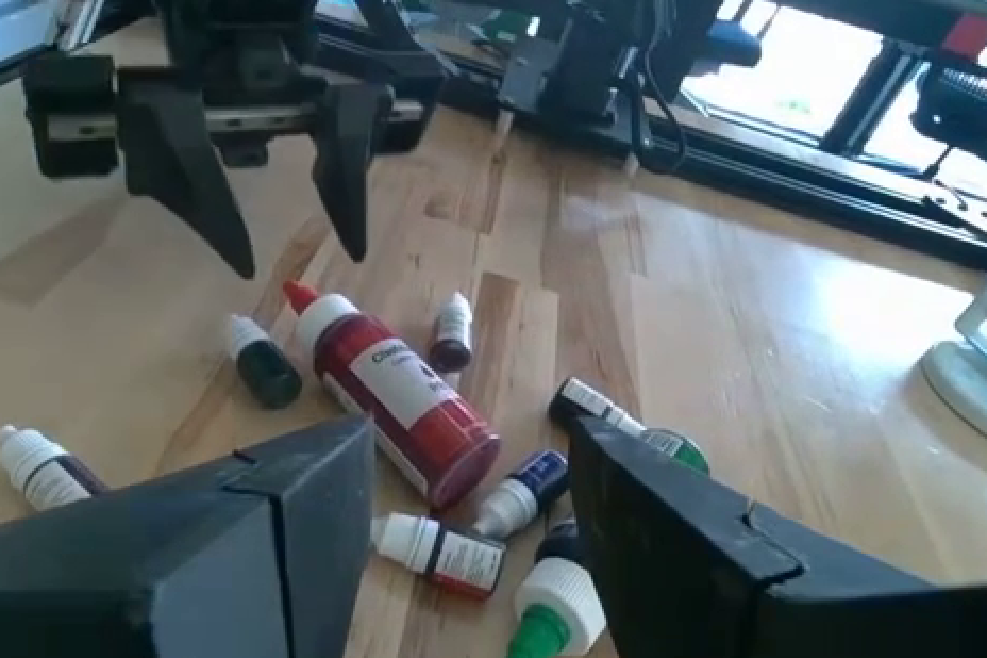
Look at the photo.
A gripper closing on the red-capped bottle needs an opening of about 3.1 cm.
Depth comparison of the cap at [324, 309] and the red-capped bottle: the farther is the cap.
